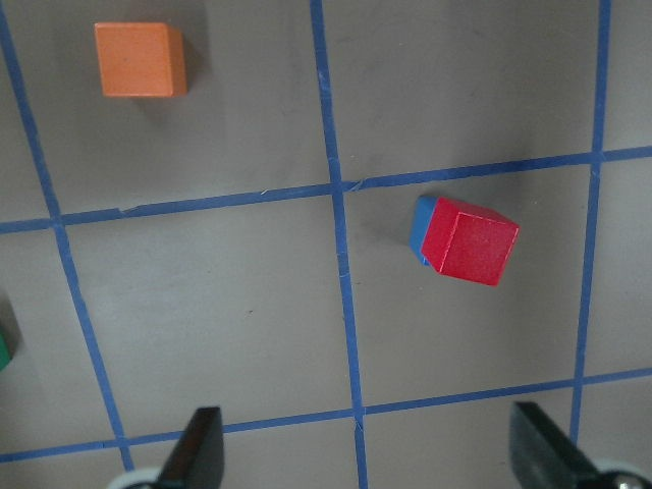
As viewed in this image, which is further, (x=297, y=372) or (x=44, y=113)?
(x=297, y=372)

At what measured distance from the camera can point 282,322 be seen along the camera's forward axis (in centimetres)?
45.7

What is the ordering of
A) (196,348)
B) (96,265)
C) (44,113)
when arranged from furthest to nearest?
1. (196,348)
2. (96,265)
3. (44,113)

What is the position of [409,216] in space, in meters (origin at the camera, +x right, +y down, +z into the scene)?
(0.074, -0.026, 0.433)

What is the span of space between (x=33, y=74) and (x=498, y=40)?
1.232 ft

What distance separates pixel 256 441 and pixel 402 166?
32.0cm

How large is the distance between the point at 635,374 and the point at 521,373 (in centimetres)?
12.9

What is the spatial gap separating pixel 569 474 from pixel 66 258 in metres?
0.427

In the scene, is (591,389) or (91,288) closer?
(91,288)

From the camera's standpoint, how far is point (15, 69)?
1.216 feet

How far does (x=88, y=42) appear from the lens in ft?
1.209

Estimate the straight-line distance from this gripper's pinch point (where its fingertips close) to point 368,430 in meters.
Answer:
0.373

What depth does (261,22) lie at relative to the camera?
0.373 meters

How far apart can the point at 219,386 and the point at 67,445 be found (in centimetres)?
17.1

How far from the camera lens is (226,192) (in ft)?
1.355

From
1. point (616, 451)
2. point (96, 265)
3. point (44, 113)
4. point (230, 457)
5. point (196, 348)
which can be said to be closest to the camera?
point (44, 113)

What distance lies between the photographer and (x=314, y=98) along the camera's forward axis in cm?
39.4

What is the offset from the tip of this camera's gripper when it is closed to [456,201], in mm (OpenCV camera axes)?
(99, -95, 246)

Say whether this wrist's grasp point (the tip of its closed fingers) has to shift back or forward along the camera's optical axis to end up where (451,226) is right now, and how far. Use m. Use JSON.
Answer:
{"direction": "forward", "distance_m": 0.181}

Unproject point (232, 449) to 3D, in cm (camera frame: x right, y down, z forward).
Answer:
(-10.0, 21.6, 49.9)

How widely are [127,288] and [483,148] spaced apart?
0.344m

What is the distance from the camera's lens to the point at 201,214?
418mm

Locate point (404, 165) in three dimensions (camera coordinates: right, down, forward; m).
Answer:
(0.068, -0.070, 0.417)

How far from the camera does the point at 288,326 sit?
0.459 metres

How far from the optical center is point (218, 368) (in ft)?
1.534

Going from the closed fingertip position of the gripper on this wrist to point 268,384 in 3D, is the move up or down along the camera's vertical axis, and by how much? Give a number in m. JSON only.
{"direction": "down", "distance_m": 0.084}

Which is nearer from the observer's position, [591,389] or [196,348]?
[196,348]
